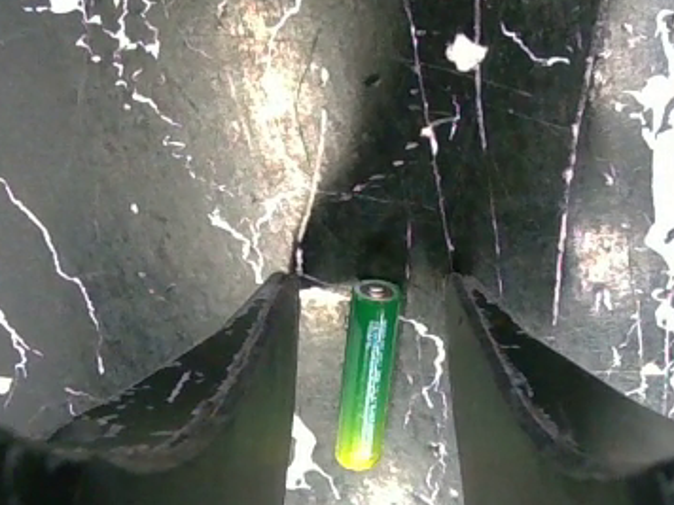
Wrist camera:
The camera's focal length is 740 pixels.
> I'd like to know the distance between the surface at (608, 176) and the surface at (250, 140).
It comes to 69 mm.
> Let me know whether the surface at (334, 320) is farther from the camera than 200 mm. True or false?
False.
> Pick the farther one: the surface at (536, 379) or the surface at (608, 176).
The surface at (608, 176) is further away.
> What's the camera depth reading for the surface at (250, 140)?
Roughly 145 mm.
> Find the real distance, not the image one, between the surface at (284, 53) and the surface at (70, 82).
Around 44 mm.
> please estimate depth for the surface at (576, 216)
That's 140 mm.
> I'd like the distance from the camera to the surface at (70, 82).
Close to 147 mm.
